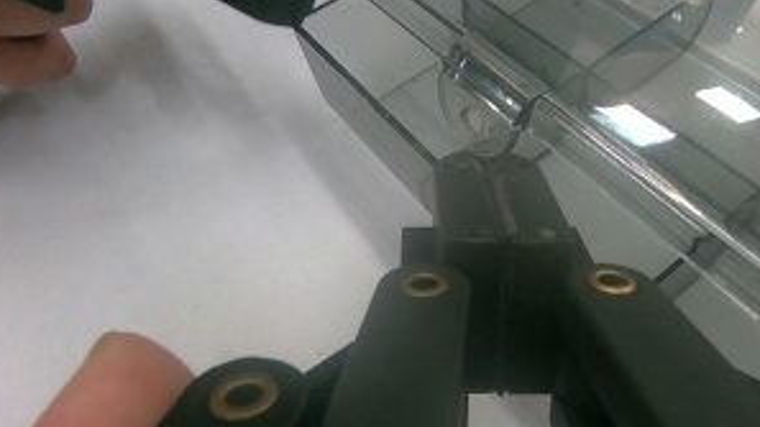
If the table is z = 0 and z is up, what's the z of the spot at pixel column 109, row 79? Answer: It's 0 mm up.
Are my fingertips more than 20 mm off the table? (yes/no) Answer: Yes.
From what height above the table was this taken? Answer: It's 144 mm up.
